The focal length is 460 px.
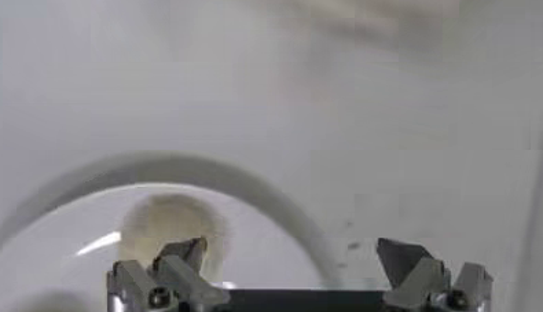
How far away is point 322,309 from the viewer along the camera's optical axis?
0.157 m

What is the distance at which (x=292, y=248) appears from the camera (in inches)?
15.46

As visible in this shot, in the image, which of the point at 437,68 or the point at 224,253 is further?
the point at 437,68

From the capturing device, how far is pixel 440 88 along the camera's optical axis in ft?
1.497

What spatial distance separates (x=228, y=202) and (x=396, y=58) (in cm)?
21.9

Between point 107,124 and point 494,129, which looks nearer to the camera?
point 107,124

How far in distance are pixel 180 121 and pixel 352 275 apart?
212 mm

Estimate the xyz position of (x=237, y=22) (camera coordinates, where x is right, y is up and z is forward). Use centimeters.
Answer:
(-3.1, 12.1, 41.2)

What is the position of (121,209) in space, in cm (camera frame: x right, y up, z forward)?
(-12.0, -4.3, 36.6)

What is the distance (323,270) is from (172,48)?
0.793ft

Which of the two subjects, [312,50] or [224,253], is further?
[312,50]

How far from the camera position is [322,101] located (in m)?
0.428

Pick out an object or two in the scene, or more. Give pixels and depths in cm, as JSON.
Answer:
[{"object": "plate", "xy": [18, 242], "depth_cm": 34.5}]

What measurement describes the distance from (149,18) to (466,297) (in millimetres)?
340

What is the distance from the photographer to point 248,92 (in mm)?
412

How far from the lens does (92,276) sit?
37.1cm

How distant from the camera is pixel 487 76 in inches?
18.48

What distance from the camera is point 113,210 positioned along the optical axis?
36.5cm
